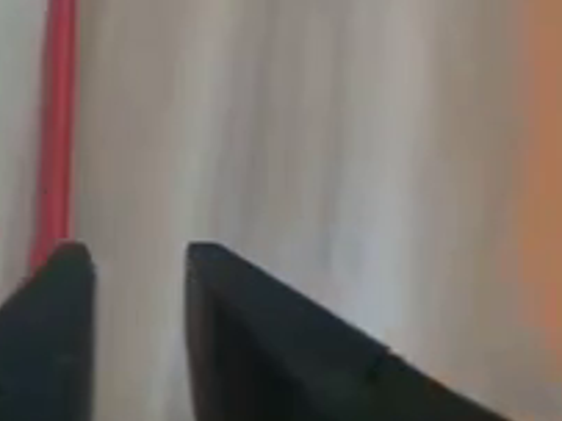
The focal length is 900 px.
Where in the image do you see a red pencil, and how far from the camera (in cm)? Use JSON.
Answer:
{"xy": [53, 103], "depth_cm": 21.8}

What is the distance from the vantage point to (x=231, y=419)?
8.9 cm

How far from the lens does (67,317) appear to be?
0.083 metres

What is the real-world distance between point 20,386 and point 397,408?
0.091 ft

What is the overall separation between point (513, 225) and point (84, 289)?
166 mm

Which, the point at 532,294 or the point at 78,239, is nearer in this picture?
the point at 78,239

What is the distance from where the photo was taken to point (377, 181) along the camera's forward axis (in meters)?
0.233

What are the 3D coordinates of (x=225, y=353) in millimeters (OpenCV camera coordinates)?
(-6, 13, 88)

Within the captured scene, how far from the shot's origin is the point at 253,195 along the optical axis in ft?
0.740

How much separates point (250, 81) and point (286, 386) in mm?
164

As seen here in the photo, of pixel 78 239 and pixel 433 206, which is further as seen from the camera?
pixel 433 206

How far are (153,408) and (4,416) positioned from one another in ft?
0.493

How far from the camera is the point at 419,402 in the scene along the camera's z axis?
72mm

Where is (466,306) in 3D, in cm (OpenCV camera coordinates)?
(4.1, 2.2, 23.2)

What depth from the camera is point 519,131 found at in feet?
0.800

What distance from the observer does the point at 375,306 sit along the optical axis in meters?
0.227

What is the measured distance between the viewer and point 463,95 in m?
0.243
